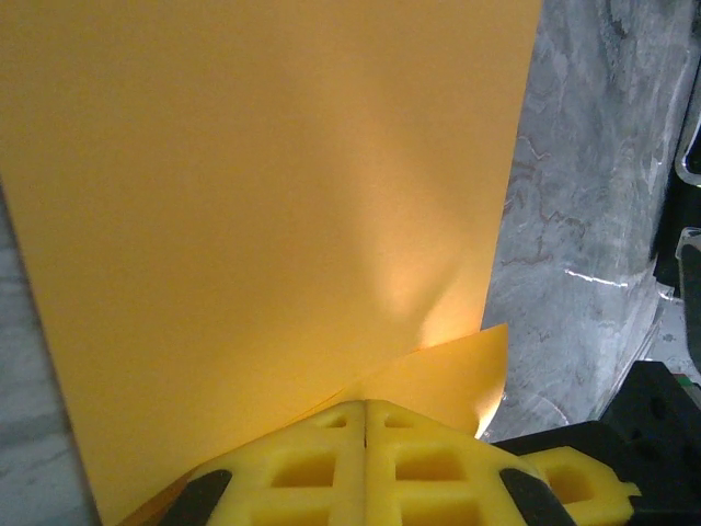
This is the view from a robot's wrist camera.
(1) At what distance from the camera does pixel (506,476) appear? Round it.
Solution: 6 centimetres, roughly.
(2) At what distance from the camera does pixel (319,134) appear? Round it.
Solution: 7 centimetres, roughly.
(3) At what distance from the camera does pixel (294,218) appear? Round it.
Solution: 7 centimetres, roughly.
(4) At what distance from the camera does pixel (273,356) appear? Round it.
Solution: 7 centimetres, roughly.
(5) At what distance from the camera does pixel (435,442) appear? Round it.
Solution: 7 centimetres, roughly.
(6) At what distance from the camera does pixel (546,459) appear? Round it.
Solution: 12 centimetres, roughly.
